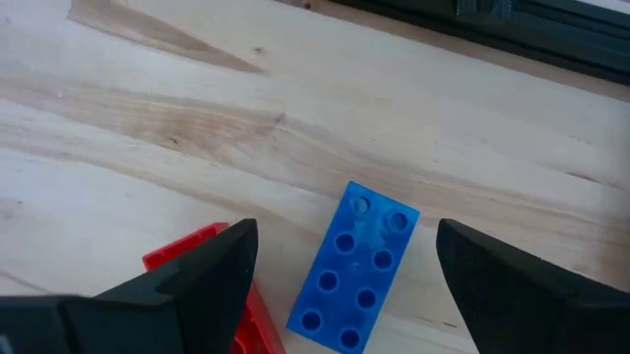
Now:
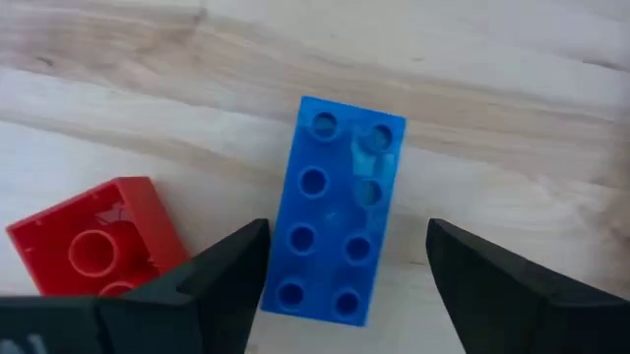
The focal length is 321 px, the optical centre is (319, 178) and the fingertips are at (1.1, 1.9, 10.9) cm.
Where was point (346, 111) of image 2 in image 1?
[378, 198]
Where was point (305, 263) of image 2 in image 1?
[327, 299]
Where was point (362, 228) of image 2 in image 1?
[373, 284]
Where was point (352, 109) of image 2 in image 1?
[383, 198]
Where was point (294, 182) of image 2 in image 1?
[331, 240]
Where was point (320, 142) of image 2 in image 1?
[356, 216]
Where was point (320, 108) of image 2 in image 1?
[360, 193]
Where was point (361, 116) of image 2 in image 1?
[388, 204]
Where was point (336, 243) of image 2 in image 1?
[352, 291]
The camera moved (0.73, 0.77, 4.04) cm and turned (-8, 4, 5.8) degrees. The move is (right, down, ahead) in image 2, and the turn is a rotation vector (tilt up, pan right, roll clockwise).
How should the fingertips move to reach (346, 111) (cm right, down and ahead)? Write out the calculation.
In image 1: (378, 198)
Lens distortion: small
With the camera's turn undone = (378, 198) rotated by (8, -4, -5.8) degrees = (355, 148)
Disparity in y = 148 - 111 = 37 px
Pixels from centre = 148 - 178 = -30 px
Depth = (focal length · move down - pixels from centre · move ahead) / disparity = (321 · 0.77 - (-30) · 4.04) / 37 = (247.17 - (-121.2)) / 37 = 368.37 / 37 = 10.0 cm
Right of the camera = (x - centre x) · depth / focal length = (346 - 319) · 10.0 / 321 = 0.8 cm
Down from the camera = (y - centre y) · depth / focal length = (111 - 178) · 10.0 / 321 = -2.1 cm
Offset = (right, down, depth) - fingertips = (0.8, -2.1, 10.0) - (1.1, 1.9, 10.9) = (-0.3, -4.0, -0.9) cm
Would the fingertips close on that exact spot? no
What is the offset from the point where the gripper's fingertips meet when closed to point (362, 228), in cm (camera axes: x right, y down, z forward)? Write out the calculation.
In image 1: (373, 284)
Lens distortion: small
With the camera's turn undone = (373, 284) rotated by (8, -4, -5.8) degrees = (357, 231)
Disparity in x = 357 - 362 = -5 px, too small to triangulate
Depth ≈ 9.2 cm
Right of the camera = (x - centre x) · depth / focal length = (362 - 319) · 9.2 / 321 = 1.2 cm
Down from the camera = (y - centre y) · depth / focal length = (228 - 178) · 9.2 / 321 = 1.4 cm
Offset = (right, down, depth) - fingertips = (1.2, 1.4, 9.2) - (1.1, 1.9, 10.9) = (0.1, -0.5, -1.7) cm
Would the fingertips close on that exact spot? yes
